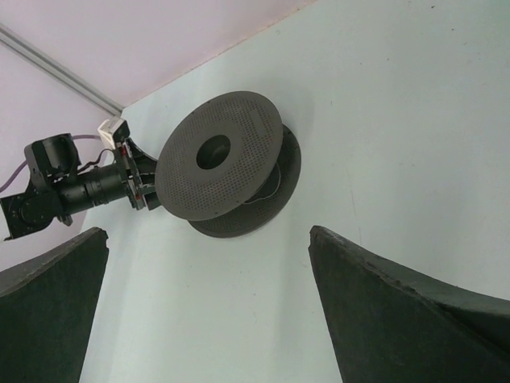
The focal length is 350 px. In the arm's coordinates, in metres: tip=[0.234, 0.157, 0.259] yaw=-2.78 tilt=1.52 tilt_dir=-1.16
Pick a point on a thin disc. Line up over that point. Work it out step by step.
Thin disc: pixel (221, 148)
Spot straight below the gripper: (407, 336)
Error right in the image ≈ -0.145 m
Error up in the image ≈ 0.266 m
Image right, in the arm's axes = (cos(yaw), sin(yaw)) = (cos(-2.78), sin(-2.78)) = (-0.935, -0.354)
Image up, in the arm's axes = (-sin(yaw), cos(yaw)) = (0.354, -0.935)
Move = error right * image right + error up * image up = -0.145 * (-0.935, -0.354) + 0.266 * (0.354, -0.935) = (0.230, -0.197) m
Goal = tip + move = (0.234, 0.157) + (0.230, -0.197) = (0.464, -0.040) m
Distance to move = sqrt(0.230^2 + (-0.197)^2) = 0.303 m
Lined up before moving (within 0.02 m)? 0.303 >= 0.02, so no
